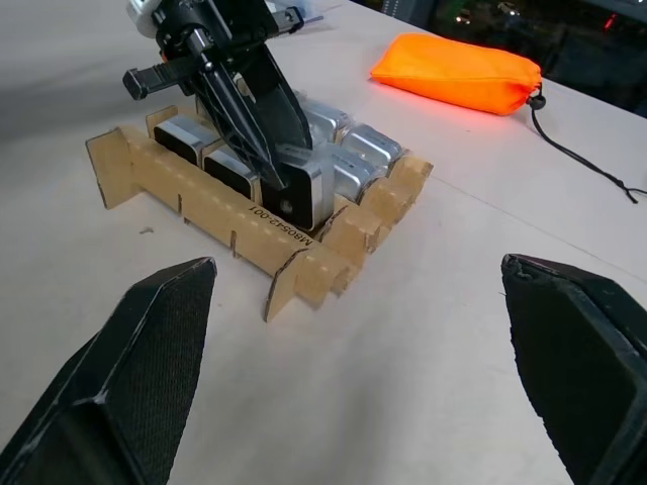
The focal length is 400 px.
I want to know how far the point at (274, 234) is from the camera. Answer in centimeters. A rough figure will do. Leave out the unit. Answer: 23
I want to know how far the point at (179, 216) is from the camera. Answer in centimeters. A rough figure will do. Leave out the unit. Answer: 28
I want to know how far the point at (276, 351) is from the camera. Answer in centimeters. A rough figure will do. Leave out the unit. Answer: 22
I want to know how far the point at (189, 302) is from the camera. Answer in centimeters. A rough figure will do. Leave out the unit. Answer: 8
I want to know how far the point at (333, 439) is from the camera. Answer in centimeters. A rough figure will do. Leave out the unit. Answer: 19
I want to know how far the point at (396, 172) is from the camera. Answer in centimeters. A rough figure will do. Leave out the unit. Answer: 30
